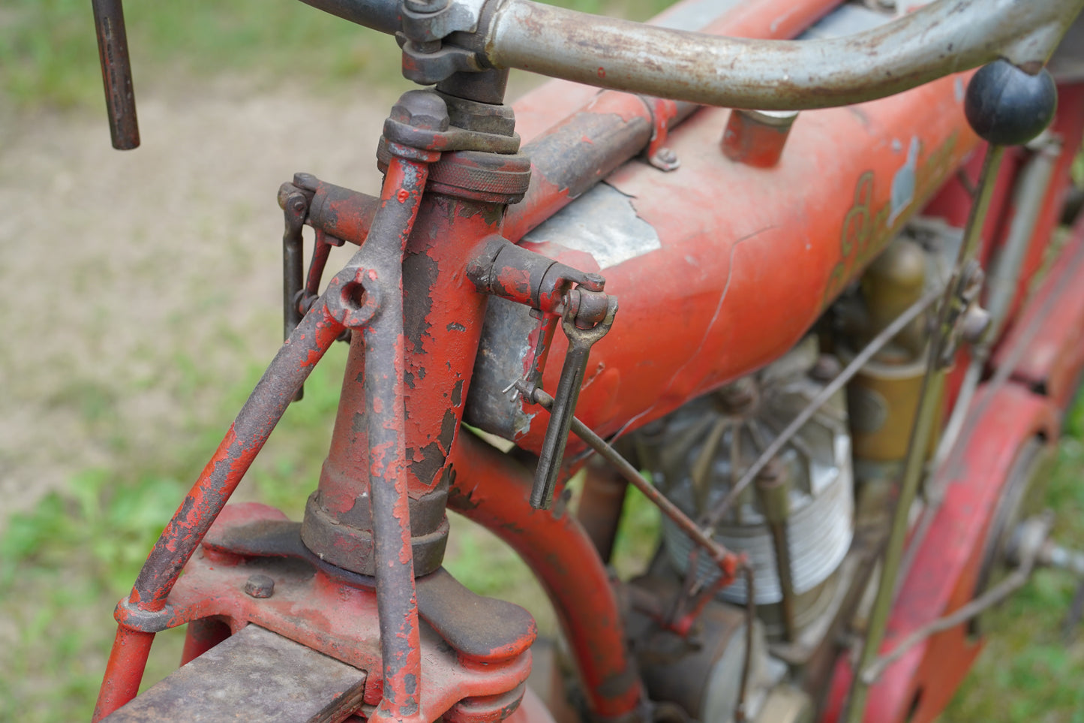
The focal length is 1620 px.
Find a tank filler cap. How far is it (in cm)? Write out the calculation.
Pixel: (757, 136)
Endpoints: (723, 149), (797, 116)
Apparent span = √((797 − 723)² + (149 − 116)²) = 81 px
Real span ≈ 4.5 cm
Distance = focal length × real span ÷ apparent span = 1620 × 4.5 ÷ 81 = 90.0 cm
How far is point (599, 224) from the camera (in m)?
0.839
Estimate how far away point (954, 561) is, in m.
1.236
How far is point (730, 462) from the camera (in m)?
1.064
